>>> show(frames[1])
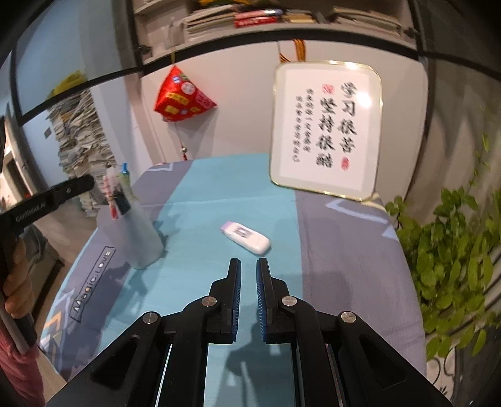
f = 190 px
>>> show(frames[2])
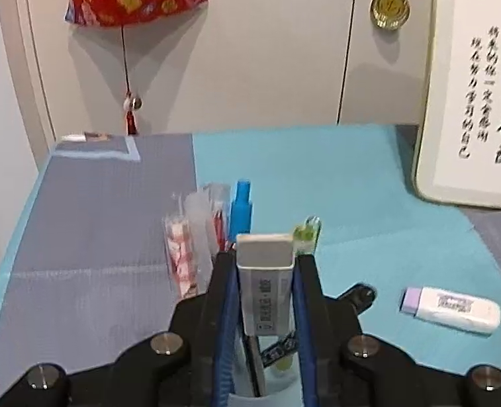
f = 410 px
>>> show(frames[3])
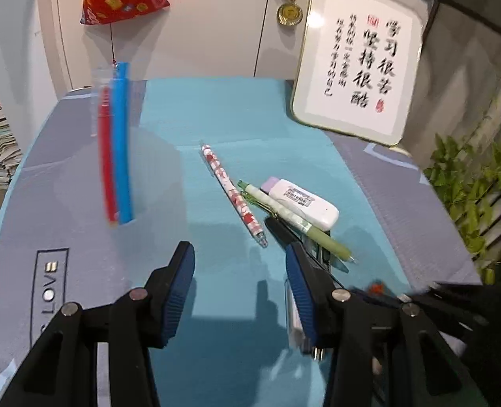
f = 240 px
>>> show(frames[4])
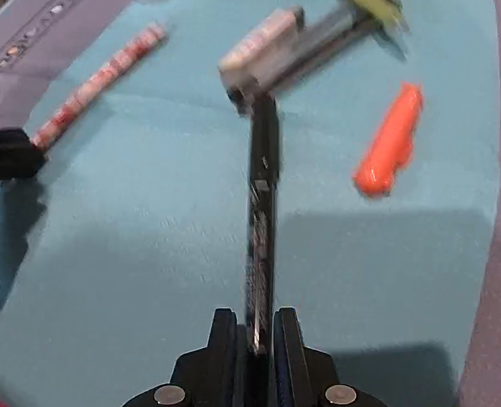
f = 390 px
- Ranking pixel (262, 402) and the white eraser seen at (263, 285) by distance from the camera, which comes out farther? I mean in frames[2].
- Pixel (262, 402)
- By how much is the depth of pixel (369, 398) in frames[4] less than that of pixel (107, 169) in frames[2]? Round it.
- 13 inches
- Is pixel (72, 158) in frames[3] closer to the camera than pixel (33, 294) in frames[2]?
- Yep
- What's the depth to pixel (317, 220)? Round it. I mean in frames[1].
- 11 inches
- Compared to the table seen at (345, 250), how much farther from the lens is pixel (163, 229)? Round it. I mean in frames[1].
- 3 inches
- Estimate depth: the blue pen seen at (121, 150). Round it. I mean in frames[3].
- 5 inches
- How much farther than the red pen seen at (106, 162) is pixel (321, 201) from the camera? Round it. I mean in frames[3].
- 3 inches
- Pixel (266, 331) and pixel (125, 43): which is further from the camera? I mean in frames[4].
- Pixel (125, 43)
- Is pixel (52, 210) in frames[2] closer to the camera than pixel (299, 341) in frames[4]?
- Nope
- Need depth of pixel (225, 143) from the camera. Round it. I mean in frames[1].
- 27 inches
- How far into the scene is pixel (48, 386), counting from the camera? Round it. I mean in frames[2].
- 3 inches
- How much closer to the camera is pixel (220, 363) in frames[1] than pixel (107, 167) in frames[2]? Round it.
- 10 inches
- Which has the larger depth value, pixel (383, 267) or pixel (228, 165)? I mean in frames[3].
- Pixel (228, 165)
